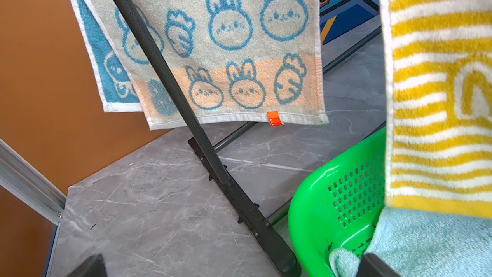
> With pixel columns counted from the left edge, is the green basket at 338,200's column minus the centre column negative or positive?
positive
> The green basket at 338,200 would end up on which side, left or right, if the picture were turned through 180°?
left
